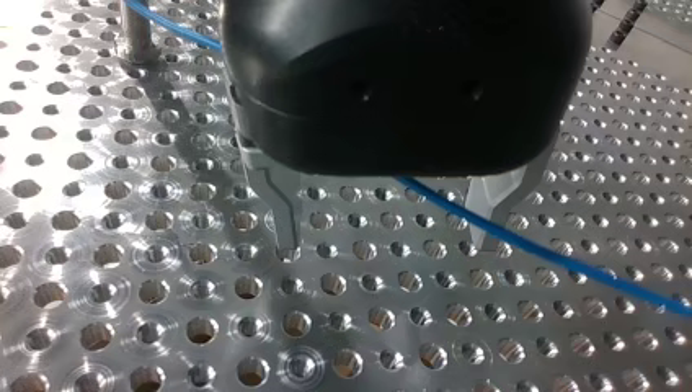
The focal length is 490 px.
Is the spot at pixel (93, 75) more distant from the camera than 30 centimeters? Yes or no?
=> no
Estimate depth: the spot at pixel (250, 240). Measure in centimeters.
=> About 17.4 centimeters from the camera.
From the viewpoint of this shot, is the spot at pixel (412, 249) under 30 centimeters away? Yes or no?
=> yes
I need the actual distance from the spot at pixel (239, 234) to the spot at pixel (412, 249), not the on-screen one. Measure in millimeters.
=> I get 64 millimeters.
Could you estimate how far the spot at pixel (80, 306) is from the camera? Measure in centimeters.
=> About 14.6 centimeters.
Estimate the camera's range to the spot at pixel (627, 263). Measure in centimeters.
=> 20.8 centimeters.
